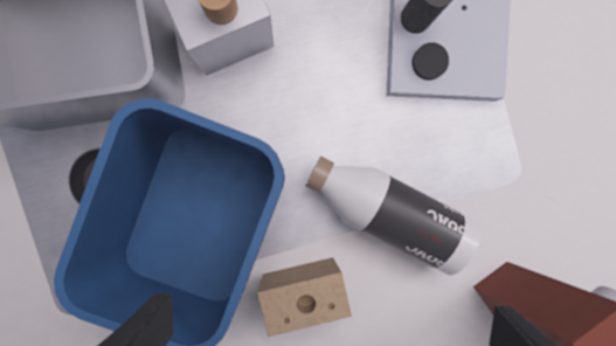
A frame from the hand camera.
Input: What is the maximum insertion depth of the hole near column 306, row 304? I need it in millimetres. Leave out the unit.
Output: 20
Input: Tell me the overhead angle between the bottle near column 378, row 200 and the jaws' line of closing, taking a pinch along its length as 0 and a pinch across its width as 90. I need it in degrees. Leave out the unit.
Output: 25
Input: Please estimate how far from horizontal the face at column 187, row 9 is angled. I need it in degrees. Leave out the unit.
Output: 0
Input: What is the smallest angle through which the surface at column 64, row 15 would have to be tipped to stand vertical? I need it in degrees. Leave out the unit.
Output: 90
